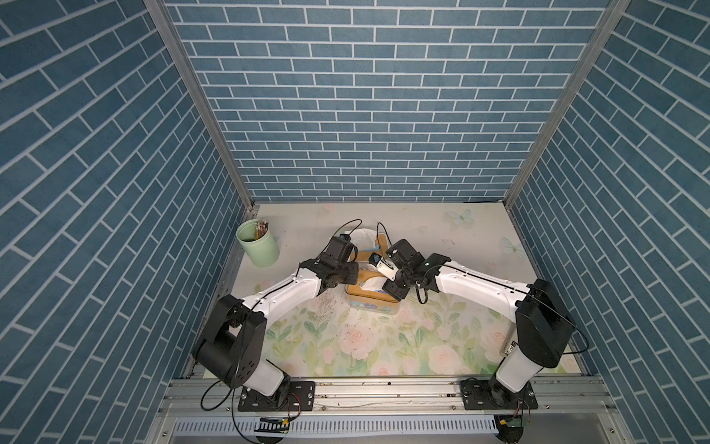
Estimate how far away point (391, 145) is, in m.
1.04
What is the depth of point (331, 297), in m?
0.94
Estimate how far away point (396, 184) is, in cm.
118.6
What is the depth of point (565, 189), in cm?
92.1
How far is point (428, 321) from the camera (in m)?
0.89
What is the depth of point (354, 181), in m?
1.19
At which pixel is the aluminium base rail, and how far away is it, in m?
(438, 395), 0.768 m
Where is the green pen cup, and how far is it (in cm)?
(263, 251), 92.6 cm
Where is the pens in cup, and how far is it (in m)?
(260, 227), 0.906 m
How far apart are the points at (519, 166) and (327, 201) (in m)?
0.84
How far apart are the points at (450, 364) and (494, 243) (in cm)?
51.5
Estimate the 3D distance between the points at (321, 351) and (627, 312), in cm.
83.7
